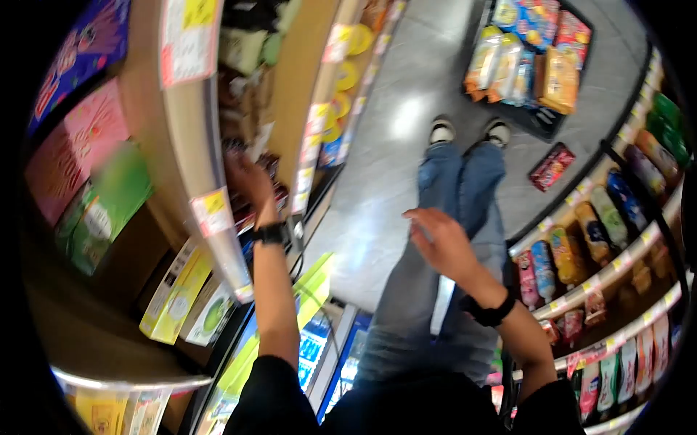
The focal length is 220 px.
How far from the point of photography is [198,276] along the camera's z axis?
0.867 ft

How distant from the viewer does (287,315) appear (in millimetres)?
316

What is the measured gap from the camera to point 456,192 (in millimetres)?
701

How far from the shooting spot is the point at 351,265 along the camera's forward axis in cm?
166.7

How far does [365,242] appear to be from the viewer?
1.425 m

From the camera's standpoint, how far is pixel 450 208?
2.144 ft

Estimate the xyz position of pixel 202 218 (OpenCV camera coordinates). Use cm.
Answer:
(-17.6, 0.3, 20.5)

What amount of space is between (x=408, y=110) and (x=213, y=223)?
75.5cm

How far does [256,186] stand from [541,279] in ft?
3.435

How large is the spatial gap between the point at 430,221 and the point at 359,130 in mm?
640

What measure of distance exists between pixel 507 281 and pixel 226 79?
1.249 metres

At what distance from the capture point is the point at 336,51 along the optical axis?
0.297m

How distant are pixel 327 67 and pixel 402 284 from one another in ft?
1.554

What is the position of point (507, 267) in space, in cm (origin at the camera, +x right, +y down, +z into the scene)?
(73.1, 25.7, 92.3)

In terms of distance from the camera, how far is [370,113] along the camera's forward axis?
0.783 m

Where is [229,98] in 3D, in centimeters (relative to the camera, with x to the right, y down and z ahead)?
(-22.9, -20.6, 30.4)

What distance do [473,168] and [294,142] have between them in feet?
1.917

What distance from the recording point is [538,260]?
0.744m
